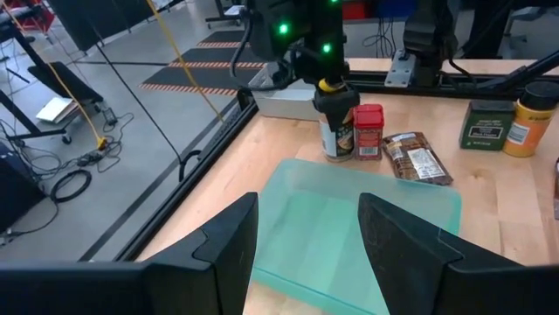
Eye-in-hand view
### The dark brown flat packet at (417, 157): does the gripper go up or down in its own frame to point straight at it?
In the gripper's frame, pointing straight at the dark brown flat packet at (417, 157) requires the gripper to move down.

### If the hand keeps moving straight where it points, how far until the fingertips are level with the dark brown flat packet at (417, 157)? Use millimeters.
Something like 359 mm.

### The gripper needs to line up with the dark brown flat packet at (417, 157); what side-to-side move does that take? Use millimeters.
For the dark brown flat packet at (417, 157): 221 mm to the right.

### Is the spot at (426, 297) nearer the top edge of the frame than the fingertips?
No.

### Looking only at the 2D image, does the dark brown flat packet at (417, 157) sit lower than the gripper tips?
No.

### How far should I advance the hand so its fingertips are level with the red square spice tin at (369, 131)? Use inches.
About 14.1 in.

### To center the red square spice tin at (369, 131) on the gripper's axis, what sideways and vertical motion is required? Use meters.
The alignment correction needed for the red square spice tin at (369, 131) in the gripper's frame is 0.133 m to the right and 0.060 m down.

